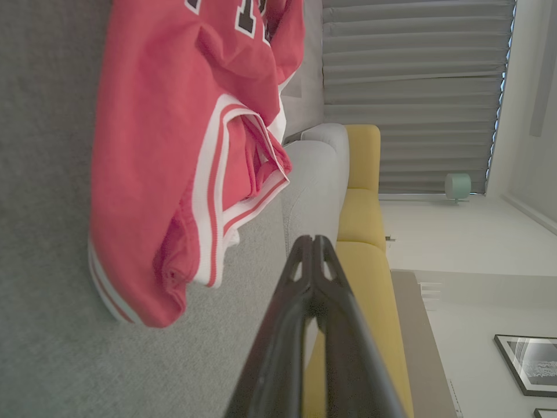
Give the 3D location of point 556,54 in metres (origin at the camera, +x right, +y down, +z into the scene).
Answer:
(2.778, -1.570, 2.502)

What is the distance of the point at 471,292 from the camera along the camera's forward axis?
6.071 feet

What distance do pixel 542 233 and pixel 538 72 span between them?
1.839 m

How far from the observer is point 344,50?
3.267 metres

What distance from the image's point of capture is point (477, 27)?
2.851 meters

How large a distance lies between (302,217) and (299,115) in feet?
5.439

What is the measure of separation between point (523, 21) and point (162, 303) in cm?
417.0

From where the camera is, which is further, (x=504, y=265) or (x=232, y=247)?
(x=504, y=265)

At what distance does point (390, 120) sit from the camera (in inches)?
133.53

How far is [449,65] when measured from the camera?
303.6 centimetres

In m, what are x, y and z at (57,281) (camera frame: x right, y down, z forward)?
(-0.084, 0.028, 0.114)

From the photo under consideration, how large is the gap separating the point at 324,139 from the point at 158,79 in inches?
65.82

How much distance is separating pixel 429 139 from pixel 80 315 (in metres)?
3.869

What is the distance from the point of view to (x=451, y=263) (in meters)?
1.962

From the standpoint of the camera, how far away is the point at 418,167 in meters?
3.488

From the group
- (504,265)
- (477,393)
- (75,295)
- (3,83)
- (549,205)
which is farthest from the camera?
(549,205)

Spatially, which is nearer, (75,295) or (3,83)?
(3,83)

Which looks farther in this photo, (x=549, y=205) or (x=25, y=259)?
(x=549, y=205)

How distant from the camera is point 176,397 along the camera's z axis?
17.2 centimetres

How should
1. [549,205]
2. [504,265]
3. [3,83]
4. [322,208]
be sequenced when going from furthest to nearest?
[549,205] > [504,265] > [322,208] > [3,83]

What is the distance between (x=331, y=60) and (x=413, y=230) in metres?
2.194

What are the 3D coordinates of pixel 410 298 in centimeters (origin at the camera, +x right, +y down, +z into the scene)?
(82.4, 56.1, 166.8)

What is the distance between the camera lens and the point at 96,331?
0.128 metres
